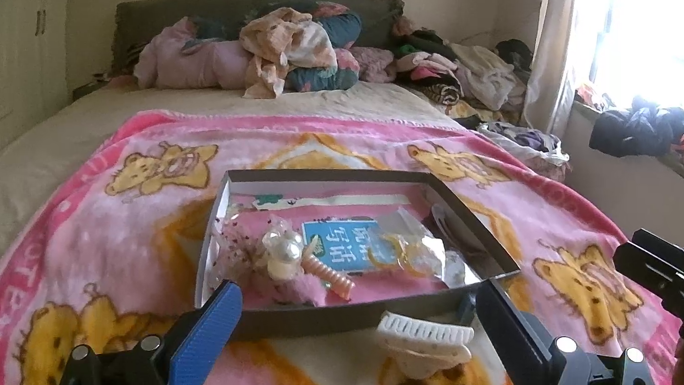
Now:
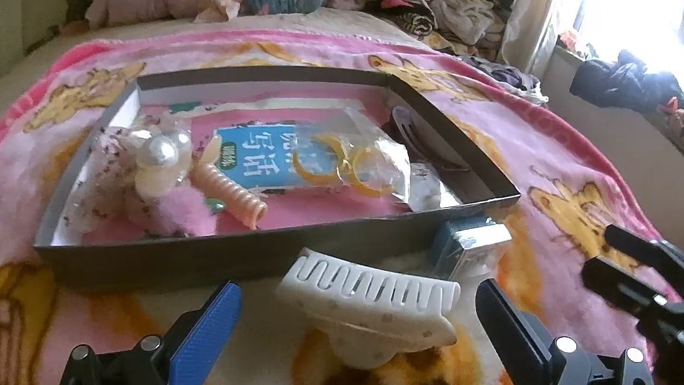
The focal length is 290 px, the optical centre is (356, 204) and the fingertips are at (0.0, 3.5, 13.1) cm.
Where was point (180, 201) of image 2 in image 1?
[308, 284]
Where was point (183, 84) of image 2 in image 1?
[267, 179]
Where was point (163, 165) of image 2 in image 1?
[293, 260]
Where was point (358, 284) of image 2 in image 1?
[418, 330]
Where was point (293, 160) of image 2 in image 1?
[368, 253]
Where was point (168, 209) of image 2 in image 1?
[300, 288]
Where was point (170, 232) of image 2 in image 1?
[302, 302]
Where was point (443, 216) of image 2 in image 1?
[466, 289]
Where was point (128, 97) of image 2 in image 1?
[223, 188]
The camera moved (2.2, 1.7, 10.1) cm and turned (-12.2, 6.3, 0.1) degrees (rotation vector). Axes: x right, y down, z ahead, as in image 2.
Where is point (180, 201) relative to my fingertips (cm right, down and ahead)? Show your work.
Same point in image 1: (308, 284)
Lens distortion: too large to triangulate
Depth ≈ 12.1 cm
Right of the camera ≈ -8.5 cm
Down from the camera ≈ -0.1 cm
From the fingertips = (right, down, depth) - fingertips = (-8.5, -0.1, 12.1) - (0.0, 3.5, 13.1) = (-8.5, -3.6, -1.0) cm
Would the fingertips close on that exact spot? no
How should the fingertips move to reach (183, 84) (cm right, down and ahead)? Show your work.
Same point in image 1: (267, 179)
Lens distortion: too large to triangulate
Depth ≈ 24.3 cm
Right of the camera ≈ -18.0 cm
Down from the camera ≈ -12.5 cm
From the fingertips = (right, down, depth) - fingertips = (-18.0, -12.5, 24.3) - (0.0, 3.5, 13.1) = (-18.0, -16.0, 11.2) cm
Would the fingertips close on that exact spot? no
